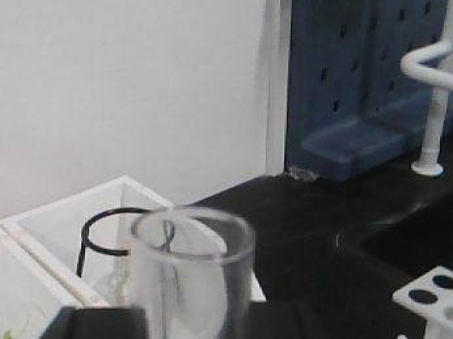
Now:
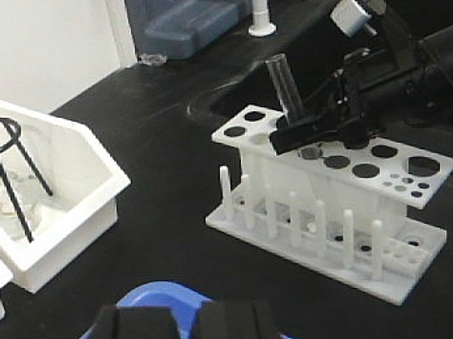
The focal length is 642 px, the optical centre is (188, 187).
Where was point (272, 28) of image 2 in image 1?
[439, 169]
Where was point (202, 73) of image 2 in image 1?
[355, 202]
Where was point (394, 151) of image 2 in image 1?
out of view
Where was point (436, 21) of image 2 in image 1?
out of view
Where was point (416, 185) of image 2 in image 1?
out of view
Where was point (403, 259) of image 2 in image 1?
out of view
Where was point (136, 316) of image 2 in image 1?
on the gripper
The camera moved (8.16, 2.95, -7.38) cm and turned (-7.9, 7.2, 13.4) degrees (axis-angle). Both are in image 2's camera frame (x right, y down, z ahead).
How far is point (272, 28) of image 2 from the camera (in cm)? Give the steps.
Same point in image 1: (439, 169)
Lens distortion: small
Corrected for the turn = (439, 169) rotated by (7.9, -7.2, -13.4) degrees = (333, 35)
Parallax in x = 333 - 272 = 61 px
Pixels from centre = 333 - 188 = 145 px
Depth = (focal length · move right - pixels from centre · move ahead) / parallax = (642 · 8.16 - 145 · (-7.38)) / 61 = (5238.72 - (-1070.1)) / 61 = 6308.82 / 61 = 103.4 cm
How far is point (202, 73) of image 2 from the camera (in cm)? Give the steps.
Same point in image 1: (355, 202)
Lens distortion: small
Corrected for the turn = (355, 202) rotated by (7.9, -7.2, -13.4) degrees = (262, 85)
Parallax in x = 262 - 202 = 60 px
Pixels from centre = 262 - 188 = 74 px
Depth = (focal length · move right - pixels from centre · move ahead) / parallax = (642 · 8.16 - 74 · (-7.38)) / 60 = (5238.72 - (-546.12)) / 60 = 5784.84 / 60 = 96.4 cm
